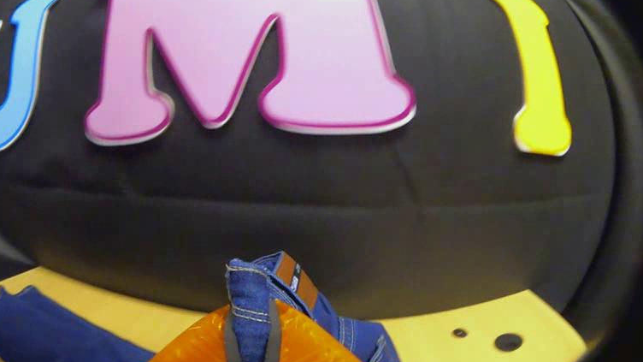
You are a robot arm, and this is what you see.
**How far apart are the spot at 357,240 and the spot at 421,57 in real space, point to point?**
approx. 12.5 in

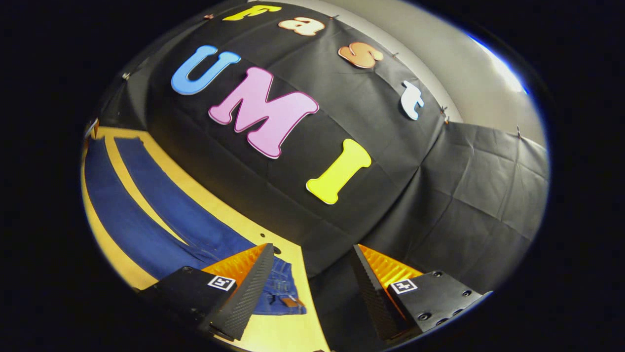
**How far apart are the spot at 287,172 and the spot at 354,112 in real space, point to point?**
approx. 15.4 in

